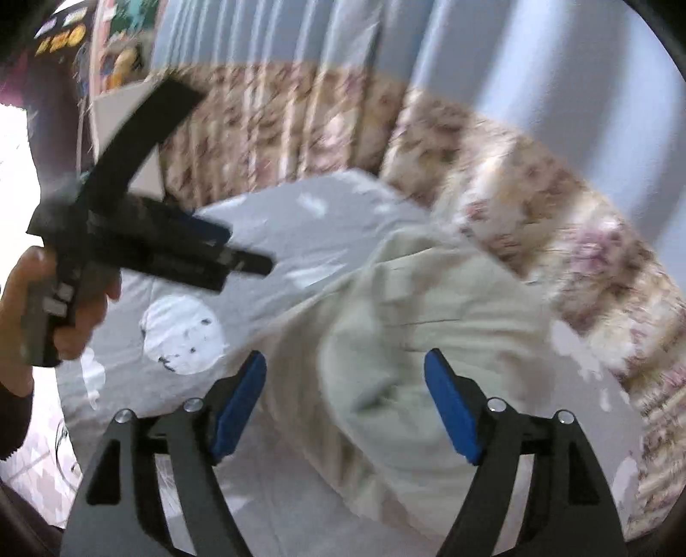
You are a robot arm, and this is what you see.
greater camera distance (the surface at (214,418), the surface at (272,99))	surface at (272,99)
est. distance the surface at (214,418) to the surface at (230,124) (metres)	1.237
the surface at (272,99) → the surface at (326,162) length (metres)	0.317
